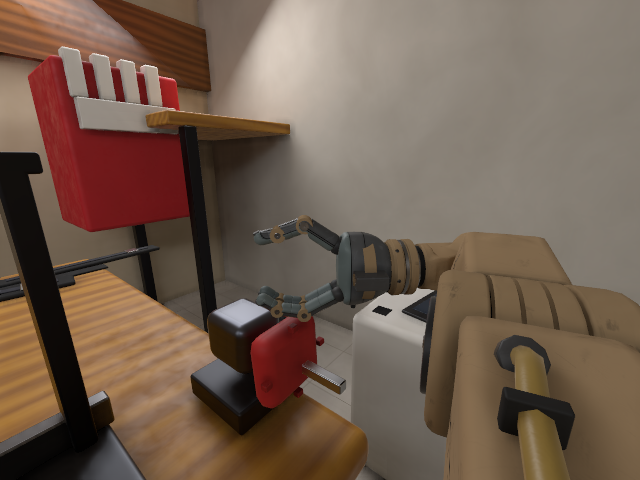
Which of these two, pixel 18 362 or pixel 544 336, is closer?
pixel 544 336

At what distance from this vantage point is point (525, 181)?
45.01 inches

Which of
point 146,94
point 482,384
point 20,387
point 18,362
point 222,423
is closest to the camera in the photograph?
point 482,384

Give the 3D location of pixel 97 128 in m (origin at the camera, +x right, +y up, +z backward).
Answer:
(-0.938, 0.470, -1.241)

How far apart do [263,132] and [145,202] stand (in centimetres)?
73.1

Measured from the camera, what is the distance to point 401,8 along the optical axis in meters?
1.284

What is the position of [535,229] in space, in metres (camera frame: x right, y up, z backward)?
(0.846, 0.041, -1.156)

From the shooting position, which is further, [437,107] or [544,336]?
[437,107]

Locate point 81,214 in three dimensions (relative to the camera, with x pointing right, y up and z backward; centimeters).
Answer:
(-106.2, 11.4, -131.1)

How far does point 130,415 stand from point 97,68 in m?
1.441

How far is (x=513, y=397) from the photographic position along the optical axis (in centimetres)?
6.1

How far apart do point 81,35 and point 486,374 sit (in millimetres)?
2322

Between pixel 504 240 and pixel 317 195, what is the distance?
64.91 inches

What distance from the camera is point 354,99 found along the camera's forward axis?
1512mm

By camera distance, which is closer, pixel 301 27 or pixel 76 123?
pixel 76 123

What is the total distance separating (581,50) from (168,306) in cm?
259.6

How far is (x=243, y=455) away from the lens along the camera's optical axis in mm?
320

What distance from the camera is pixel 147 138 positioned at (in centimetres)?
143.1

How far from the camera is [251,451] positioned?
32.4cm

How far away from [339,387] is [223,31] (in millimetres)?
2409

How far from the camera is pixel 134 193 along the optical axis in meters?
1.424

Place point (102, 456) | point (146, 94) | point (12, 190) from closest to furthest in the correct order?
point (12, 190), point (102, 456), point (146, 94)

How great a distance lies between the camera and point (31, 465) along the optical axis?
287mm
